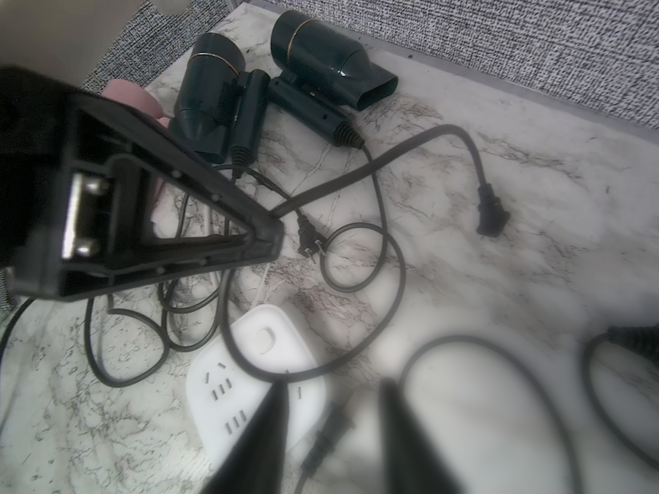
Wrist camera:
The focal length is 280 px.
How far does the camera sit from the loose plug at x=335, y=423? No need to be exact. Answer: Looks like 198 mm.
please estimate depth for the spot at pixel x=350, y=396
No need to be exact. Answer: Maybe 220 mm.
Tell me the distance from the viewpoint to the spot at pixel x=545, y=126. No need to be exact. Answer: It's roughly 281 mm from the lens.
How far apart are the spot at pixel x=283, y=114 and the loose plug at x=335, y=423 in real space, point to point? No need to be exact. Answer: approx 332 mm
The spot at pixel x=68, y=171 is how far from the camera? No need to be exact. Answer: Somewhere near 81 mm.
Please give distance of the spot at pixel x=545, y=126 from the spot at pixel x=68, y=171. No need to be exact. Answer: ~375 mm
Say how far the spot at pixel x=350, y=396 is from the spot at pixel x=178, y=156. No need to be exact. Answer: 198 mm or so.
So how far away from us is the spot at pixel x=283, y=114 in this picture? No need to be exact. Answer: 364 mm.
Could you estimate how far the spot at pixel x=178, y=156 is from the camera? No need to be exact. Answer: Estimated at 95 mm.
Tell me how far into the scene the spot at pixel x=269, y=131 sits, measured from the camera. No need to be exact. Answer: 357 mm, roughly.
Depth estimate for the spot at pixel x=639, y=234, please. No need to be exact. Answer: Maybe 227 mm.
